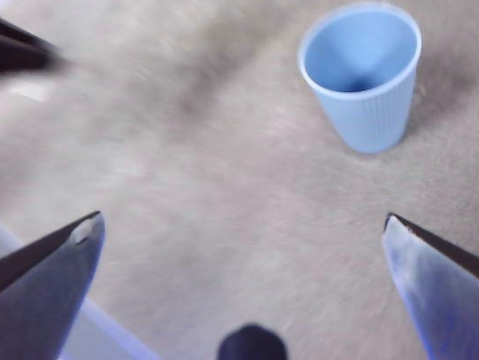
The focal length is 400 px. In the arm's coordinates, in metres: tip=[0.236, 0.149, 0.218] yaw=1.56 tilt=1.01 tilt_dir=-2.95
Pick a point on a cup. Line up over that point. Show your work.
Cup: at (363, 79)
Going straight down, the gripper lands at: (330, 333)
Gap right in the image ≈ 0.057 m
Gap up in the image ≈ 0.191 m
Image right, in the arm's axes = (cos(yaw), sin(yaw)) = (cos(1.56), sin(1.56)) = (0.011, 1.000)
Image up, in the arm's axes = (-sin(yaw), cos(yaw)) = (-1.000, 0.011)
Move = gap right × image right + gap up × image up = 0.057 × (0.011, 1.000) + 0.191 × (-1.000, 0.011) = (-0.190, 0.059) m
Goal = tip + move = (0.236, 0.149) + (-0.190, 0.059) = (0.046, 0.208) m
Distance to move = √((-0.190)² + 0.059²) = 0.199 m
Lined up already (within 0.02 m)? 0.199 ≥ 0.02, so no
